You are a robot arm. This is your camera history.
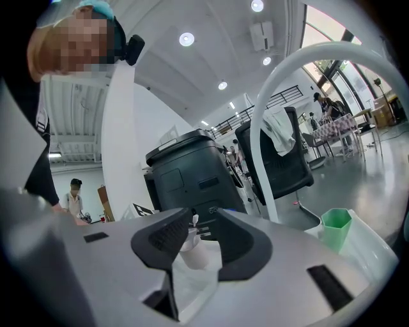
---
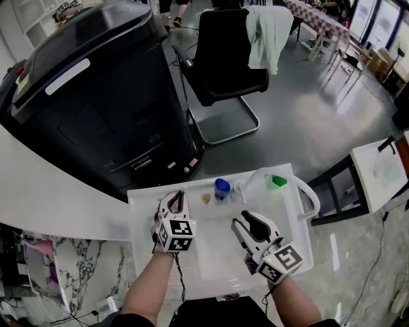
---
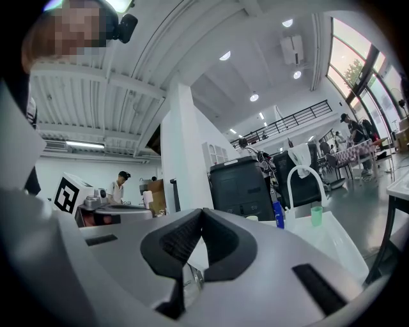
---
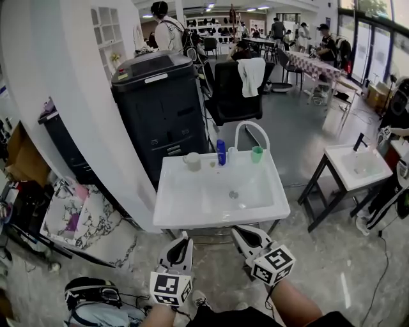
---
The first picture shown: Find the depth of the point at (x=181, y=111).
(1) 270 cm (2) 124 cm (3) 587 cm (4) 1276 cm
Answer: 3
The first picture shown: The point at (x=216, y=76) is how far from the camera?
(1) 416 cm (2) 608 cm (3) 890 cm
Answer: 1
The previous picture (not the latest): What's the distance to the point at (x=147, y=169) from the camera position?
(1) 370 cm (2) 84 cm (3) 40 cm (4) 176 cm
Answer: 1
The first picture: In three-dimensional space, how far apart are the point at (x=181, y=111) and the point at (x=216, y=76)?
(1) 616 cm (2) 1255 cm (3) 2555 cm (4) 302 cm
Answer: 4
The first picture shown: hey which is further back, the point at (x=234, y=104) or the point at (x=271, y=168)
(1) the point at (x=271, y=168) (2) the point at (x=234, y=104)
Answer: 2
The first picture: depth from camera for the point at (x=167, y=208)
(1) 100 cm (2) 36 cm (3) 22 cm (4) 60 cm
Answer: 4
